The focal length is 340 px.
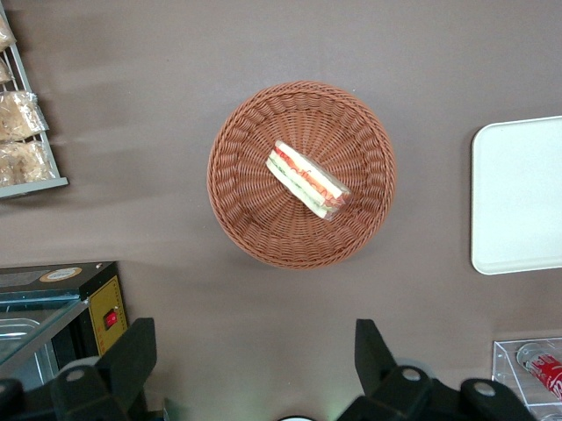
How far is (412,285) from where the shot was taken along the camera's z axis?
0.625 m

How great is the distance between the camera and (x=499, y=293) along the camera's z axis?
2.055 feet

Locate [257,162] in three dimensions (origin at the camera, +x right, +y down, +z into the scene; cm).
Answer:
(-4.3, -8.7, 56.7)

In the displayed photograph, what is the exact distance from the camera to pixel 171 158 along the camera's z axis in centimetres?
58.0

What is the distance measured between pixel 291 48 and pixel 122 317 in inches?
21.69

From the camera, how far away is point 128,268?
626 mm

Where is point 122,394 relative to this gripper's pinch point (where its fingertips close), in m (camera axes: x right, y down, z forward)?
(-0.044, 0.010, -0.046)

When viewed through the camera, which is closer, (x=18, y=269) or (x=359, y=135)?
(x=359, y=135)

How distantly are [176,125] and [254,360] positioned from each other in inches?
18.11

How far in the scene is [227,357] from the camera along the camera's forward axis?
66.4 cm

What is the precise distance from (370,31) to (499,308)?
0.545 m

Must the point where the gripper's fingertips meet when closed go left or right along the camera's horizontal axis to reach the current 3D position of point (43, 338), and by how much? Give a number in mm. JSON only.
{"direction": "left", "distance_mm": 285}

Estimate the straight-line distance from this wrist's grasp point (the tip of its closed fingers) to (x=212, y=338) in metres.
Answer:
0.541

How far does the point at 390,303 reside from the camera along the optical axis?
633mm

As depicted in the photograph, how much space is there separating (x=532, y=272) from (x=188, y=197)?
63.5cm

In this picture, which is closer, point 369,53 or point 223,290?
point 369,53

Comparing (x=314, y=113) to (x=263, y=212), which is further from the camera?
(x=263, y=212)

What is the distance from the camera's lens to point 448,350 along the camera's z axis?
0.654m

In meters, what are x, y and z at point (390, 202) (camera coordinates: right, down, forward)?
(0.167, -0.020, 0.533)

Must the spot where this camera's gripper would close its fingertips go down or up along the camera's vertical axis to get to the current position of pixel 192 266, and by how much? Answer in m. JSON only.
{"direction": "down", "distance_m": 0.041}

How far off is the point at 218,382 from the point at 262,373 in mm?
93

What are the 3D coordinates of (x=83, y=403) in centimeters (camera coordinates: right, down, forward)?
(-5.3, 5.0, 8.9)

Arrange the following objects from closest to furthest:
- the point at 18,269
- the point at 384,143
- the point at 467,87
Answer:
the point at 384,143 → the point at 467,87 → the point at 18,269

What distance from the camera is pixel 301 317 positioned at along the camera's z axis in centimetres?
64.2

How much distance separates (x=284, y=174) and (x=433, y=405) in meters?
0.440

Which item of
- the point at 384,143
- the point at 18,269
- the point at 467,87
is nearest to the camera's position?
the point at 384,143

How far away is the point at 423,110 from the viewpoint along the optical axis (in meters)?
0.557
